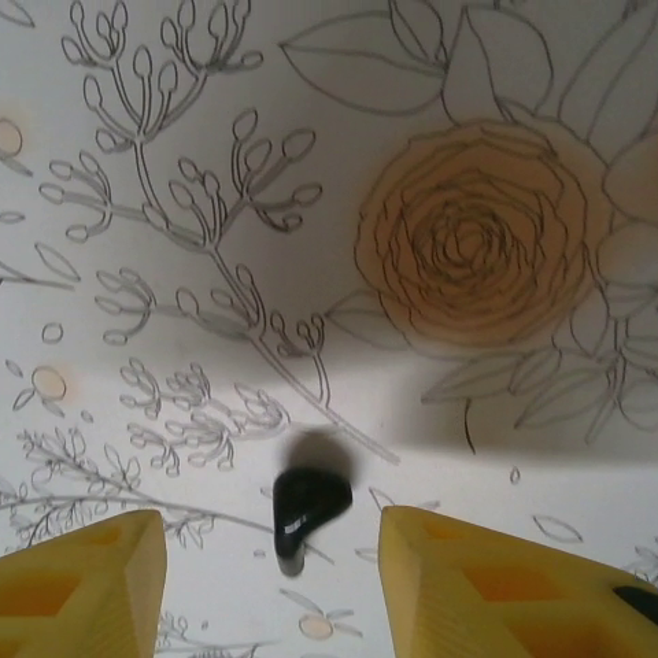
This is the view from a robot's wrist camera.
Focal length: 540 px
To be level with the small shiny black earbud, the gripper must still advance 2 cm.
